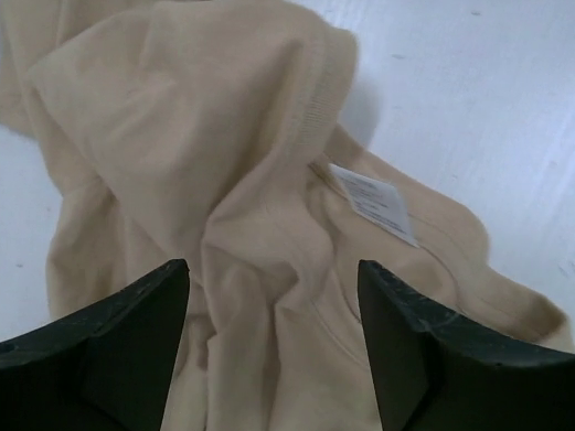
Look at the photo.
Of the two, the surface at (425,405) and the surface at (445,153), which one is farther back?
surface at (445,153)
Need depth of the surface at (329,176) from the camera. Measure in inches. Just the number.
7.3
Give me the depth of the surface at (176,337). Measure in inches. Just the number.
5.4
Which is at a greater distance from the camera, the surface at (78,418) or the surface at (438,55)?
surface at (438,55)
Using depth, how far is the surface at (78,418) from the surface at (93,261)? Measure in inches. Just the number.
6.1
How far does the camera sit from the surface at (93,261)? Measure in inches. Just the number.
8.5
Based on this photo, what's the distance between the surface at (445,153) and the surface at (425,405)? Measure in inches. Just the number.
5.5
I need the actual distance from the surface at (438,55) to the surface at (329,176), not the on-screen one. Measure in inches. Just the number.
2.9
